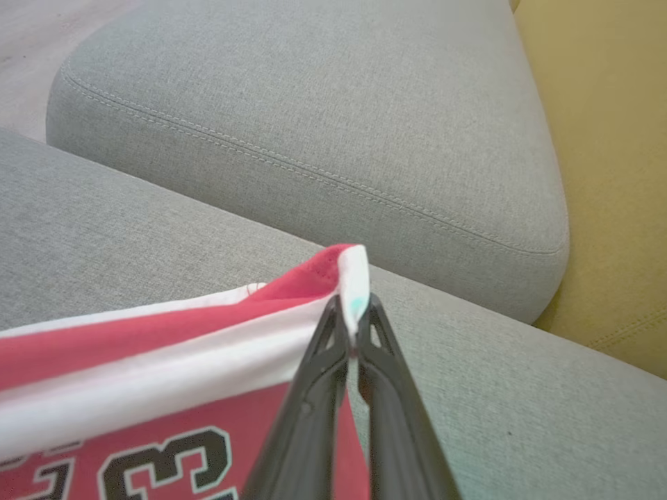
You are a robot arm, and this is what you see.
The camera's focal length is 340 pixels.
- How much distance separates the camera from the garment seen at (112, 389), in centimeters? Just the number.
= 13
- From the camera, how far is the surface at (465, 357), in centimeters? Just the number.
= 18
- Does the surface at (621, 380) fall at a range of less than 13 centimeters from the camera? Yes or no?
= No
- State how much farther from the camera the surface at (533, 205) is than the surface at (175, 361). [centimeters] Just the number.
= 21
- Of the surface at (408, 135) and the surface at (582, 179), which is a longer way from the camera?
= surface at (582, 179)
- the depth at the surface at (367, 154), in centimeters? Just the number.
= 32
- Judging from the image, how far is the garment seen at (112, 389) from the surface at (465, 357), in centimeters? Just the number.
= 16
